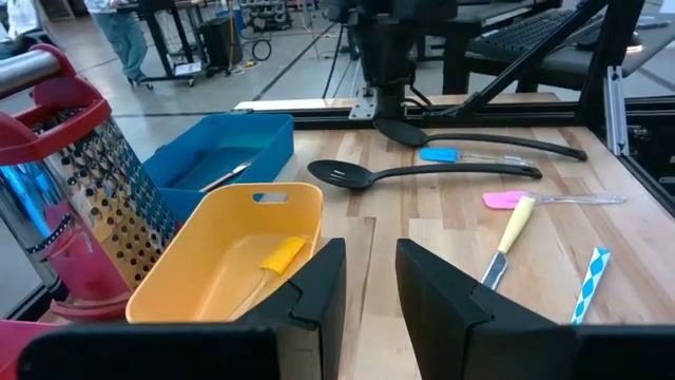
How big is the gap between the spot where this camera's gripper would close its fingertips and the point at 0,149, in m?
0.318

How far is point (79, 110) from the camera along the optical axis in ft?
1.123

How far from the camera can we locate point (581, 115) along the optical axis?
61.2 centimetres

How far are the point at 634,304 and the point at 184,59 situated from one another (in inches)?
185.93

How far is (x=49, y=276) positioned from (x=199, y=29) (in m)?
4.345

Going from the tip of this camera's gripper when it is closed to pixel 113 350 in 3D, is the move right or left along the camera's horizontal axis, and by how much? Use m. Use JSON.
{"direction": "left", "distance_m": 0.034}

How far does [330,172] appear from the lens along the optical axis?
527mm

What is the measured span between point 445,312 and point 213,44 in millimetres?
4654

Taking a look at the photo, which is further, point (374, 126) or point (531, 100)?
point (531, 100)

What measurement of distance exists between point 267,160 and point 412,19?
292mm

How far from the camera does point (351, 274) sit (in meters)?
0.391

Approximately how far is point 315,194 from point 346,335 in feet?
0.518

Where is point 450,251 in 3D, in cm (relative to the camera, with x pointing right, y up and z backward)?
(13.0, -6.9, -40.4)

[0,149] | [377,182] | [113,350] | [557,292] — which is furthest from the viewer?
[377,182]

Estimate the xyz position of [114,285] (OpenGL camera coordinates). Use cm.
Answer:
(-23.3, -9.5, -34.9)

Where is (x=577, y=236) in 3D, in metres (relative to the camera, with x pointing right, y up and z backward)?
(0.281, -0.052, -0.402)

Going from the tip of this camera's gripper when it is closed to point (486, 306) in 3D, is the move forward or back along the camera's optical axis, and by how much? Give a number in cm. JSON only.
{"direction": "back", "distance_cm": 4.6}

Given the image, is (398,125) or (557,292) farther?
(398,125)

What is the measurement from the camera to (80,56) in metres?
4.732

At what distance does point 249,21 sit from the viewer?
5078mm

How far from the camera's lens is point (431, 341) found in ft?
0.251

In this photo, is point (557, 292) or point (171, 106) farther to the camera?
point (171, 106)

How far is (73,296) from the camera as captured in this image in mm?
360

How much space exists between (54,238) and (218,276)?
162mm

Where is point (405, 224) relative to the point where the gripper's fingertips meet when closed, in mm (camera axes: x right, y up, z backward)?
(75, -22, -341)

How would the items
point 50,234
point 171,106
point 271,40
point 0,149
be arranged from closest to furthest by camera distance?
point 0,149
point 50,234
point 171,106
point 271,40

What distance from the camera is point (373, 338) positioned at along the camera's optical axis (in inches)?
12.77
